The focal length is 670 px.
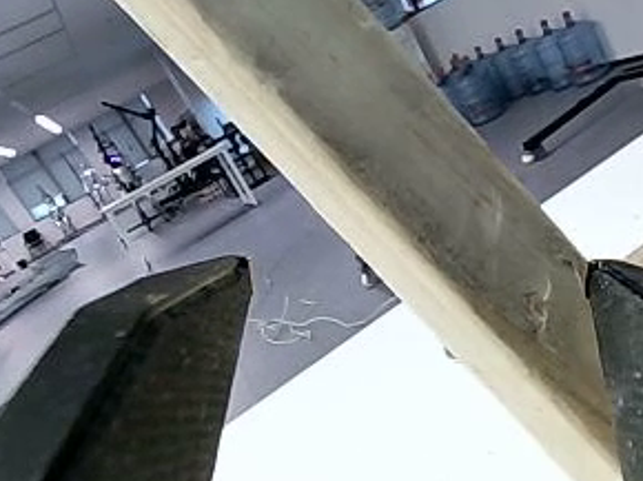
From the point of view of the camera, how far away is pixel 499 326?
0.096 m

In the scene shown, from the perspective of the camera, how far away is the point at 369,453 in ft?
1.233

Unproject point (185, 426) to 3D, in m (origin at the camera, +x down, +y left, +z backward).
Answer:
(0.022, 0.015, -0.083)

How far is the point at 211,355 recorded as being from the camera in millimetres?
94

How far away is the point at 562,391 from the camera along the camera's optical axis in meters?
0.097

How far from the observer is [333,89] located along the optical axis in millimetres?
96

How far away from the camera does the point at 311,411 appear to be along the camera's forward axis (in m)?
0.459

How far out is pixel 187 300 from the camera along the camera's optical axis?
0.087 meters

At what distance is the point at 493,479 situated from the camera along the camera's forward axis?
0.974ft

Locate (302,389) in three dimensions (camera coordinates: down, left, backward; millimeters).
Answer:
(107, 12, -494)

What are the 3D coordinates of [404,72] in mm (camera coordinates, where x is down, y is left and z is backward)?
(-25, -12, -99)

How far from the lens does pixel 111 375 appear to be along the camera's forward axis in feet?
0.224
